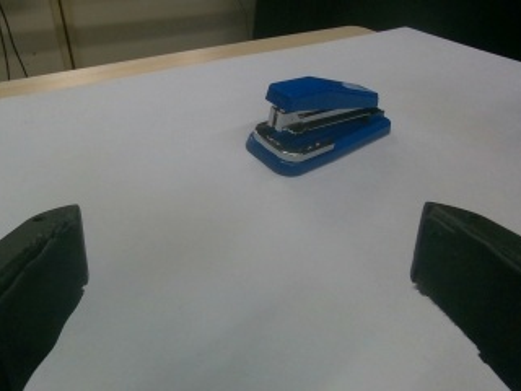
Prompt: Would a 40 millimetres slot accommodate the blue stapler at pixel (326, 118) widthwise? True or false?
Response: false

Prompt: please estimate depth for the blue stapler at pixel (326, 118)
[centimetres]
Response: 28.1 centimetres

